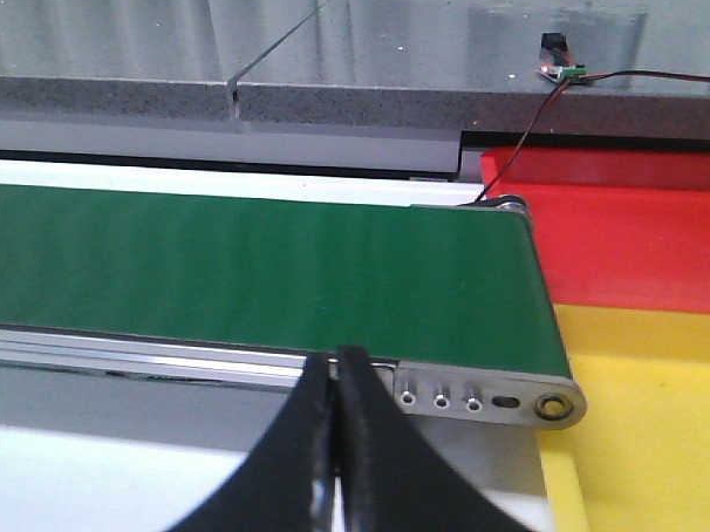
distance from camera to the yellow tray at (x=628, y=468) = 280 mm.
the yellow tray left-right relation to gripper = Right.
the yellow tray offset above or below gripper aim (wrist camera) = 131 mm down.
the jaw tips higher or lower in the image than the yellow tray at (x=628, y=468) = Higher.
